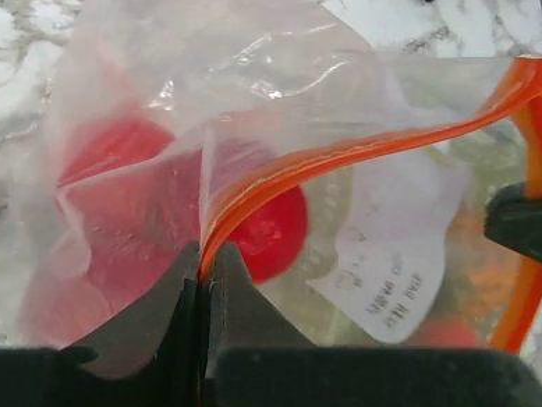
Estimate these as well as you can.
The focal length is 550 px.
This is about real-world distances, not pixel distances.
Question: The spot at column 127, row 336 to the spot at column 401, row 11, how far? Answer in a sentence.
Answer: Measured point to point, the spot at column 127, row 336 and the spot at column 401, row 11 are 21.1 inches apart.

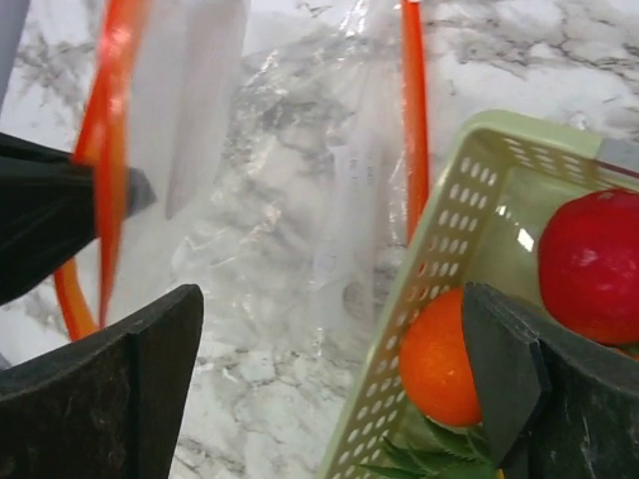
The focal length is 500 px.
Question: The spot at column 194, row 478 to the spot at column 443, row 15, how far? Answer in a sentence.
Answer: Measured point to point, the spot at column 194, row 478 and the spot at column 443, row 15 are 16.9 inches apart.

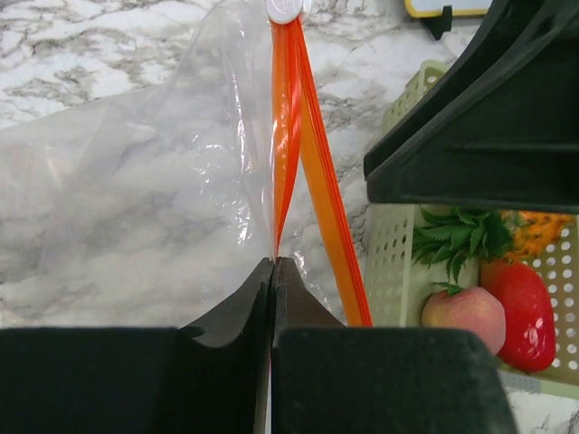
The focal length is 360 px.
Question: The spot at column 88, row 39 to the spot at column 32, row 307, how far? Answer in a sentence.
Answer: Measured point to point, the spot at column 88, row 39 and the spot at column 32, row 307 are 9.8 inches apart.

